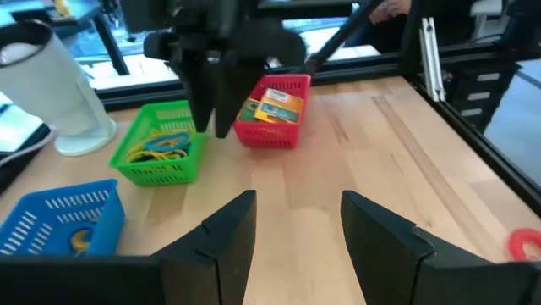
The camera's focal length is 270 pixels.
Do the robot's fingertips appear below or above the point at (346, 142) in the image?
below

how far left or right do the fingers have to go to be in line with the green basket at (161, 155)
left: 16.4 cm

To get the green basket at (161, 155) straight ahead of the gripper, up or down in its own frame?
down

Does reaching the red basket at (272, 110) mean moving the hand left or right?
left

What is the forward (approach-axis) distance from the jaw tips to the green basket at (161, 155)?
25.5 cm

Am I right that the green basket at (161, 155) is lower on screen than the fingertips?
no

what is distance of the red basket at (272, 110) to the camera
44.3 cm

